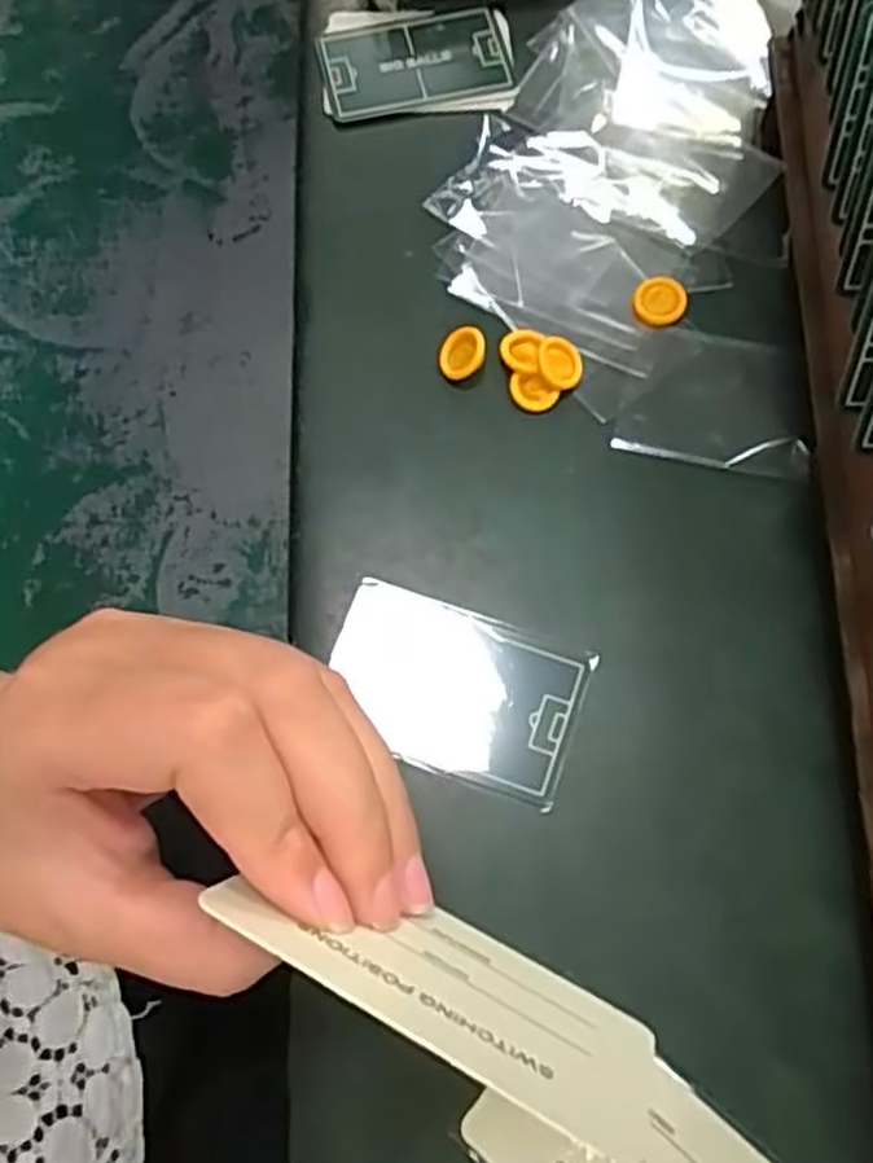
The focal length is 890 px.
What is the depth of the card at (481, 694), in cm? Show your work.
Edge pixels: (332, 650), (570, 733)
True size ≈ 8.7 cm
Size in pixels = √((570 − 332)² + (733 − 650)²) = 252 px
Depth = focal length × true size / size in pixels = 890 × 8.7 / 252 = 30.7 cm
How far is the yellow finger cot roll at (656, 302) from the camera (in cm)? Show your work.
Edge pixels: (631, 302), (688, 302)
True size ≈ 2.3 cm
Size in pixels = 688 − 631 = 57 px
Depth = focal length × true size / size in pixels = 890 × 2.3 / 57 = 35.9 cm
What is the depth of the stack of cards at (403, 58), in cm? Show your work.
Edge pixels: (320, 70), (513, 51)
True size ≈ 8.9 cm
Size in pixels = √((513 − 320)² + (70 − 51)²) = 194 px
Depth = focal length × true size / size in pixels = 890 × 8.9 / 194 = 40.8 cm
